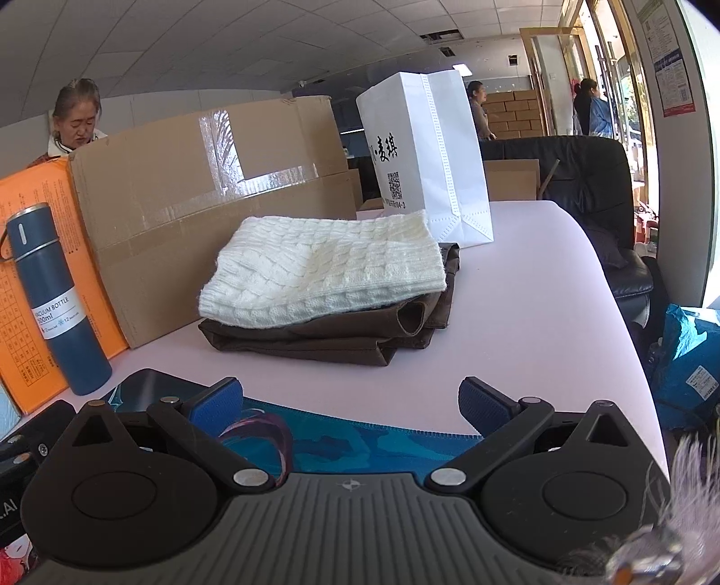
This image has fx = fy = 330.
Q: Camera distance of the blue printed mat @ (360, 446), in mm?
A: 182 mm
Q: Need depth of the folded brown garment @ (325, 337) from the camera. Give it in mm.
A: 273 mm
Q: Tell me the distance between the camera and the pale pink table @ (531, 315). Give it in mm.
A: 271 mm
Q: Work out how far the folded white knit sweater @ (325, 270) is from the folded brown garment @ (325, 337). Give it in mm.
A: 72 mm
Q: I'm trying to figure out how much farther back the folded white knit sweater @ (325, 270) is than the spot at (511, 380). Any idea, in mm?
A: 111 mm
Q: Say the depth of the white paper bag @ (427, 157). Give it in mm.
A: 420 mm
Q: i need the depth for the spot at (269, 302)
Give it in mm.
A: 295 mm
Q: How far are the blue printed mat @ (360, 446) and the white paper bag @ (427, 157) from each other, in mm?
A: 380 mm
